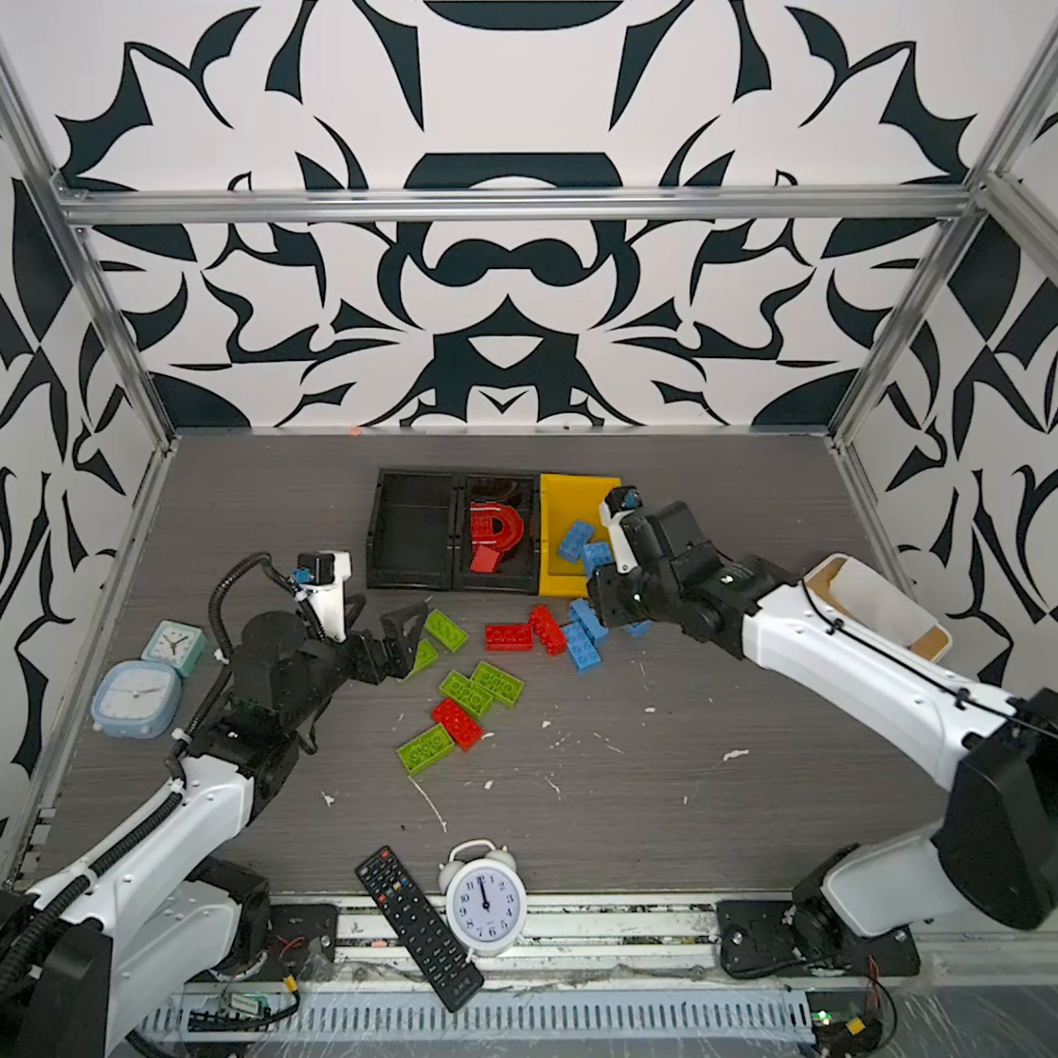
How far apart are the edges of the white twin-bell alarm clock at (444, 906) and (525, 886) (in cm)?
8.8
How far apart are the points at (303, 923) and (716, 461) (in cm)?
95.3
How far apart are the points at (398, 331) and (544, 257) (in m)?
0.260
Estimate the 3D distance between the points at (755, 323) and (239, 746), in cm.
96.6
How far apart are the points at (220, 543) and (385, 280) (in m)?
0.473
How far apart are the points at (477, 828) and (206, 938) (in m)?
0.327
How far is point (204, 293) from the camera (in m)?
1.076
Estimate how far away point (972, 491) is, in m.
0.973
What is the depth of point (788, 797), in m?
0.853
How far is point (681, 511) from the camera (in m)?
0.666
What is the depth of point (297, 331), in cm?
112.5
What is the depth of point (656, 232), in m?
1.009
